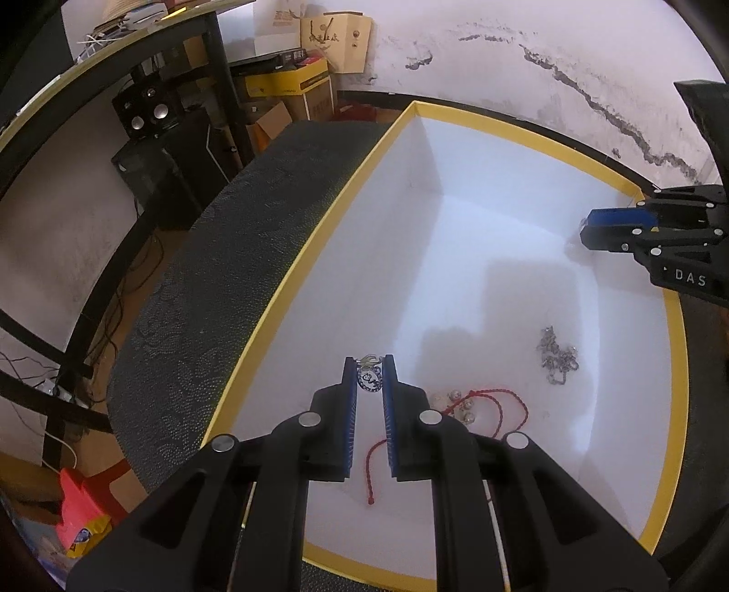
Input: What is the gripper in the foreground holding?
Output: A small, round silver-coloured item
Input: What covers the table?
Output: A dark, patterned covering
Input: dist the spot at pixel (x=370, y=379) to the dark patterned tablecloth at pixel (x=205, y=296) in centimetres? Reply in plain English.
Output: The dark patterned tablecloth at pixel (x=205, y=296) lies at a distance from the spot at pixel (x=370, y=379) of about 20.0 cm.
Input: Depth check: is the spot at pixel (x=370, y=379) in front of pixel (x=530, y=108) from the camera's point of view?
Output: Yes
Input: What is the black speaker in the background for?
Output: It is used to play sound.
